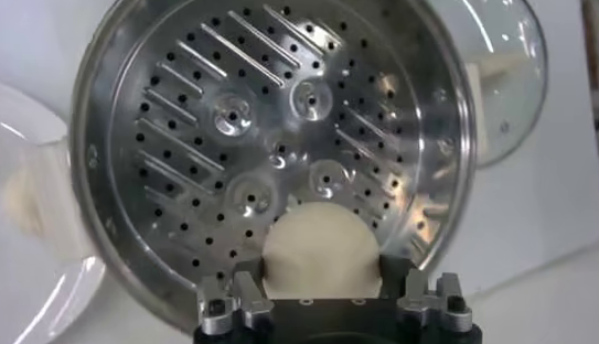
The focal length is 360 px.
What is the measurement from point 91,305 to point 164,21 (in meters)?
0.344

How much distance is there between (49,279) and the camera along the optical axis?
1.355 ft

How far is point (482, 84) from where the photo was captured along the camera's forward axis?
48.8 centimetres

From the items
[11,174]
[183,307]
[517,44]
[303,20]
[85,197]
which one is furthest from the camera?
[517,44]

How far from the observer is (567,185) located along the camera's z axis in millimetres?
597

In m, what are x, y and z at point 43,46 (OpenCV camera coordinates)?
(-0.280, -0.137, 0.404)

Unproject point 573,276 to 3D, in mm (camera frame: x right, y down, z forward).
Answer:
(431, 164, 553)

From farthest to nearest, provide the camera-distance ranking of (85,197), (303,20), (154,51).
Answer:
(303,20) → (154,51) → (85,197)

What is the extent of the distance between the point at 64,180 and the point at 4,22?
0.273 metres

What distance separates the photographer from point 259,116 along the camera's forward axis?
32.2cm

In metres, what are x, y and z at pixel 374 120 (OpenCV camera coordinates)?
(0.072, -0.049, 0.349)

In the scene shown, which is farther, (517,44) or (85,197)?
(517,44)

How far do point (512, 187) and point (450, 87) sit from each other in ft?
1.179

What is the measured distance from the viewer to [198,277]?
1.045 ft

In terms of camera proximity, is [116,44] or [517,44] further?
[517,44]

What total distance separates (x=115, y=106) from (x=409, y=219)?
0.901 feet

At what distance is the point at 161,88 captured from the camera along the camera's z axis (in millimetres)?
300

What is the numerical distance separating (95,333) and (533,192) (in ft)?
2.185

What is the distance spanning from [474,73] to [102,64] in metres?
0.300

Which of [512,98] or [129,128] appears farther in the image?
[512,98]

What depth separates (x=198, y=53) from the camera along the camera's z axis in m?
0.305

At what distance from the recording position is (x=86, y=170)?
0.767 feet

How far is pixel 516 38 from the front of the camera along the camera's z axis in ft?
1.806
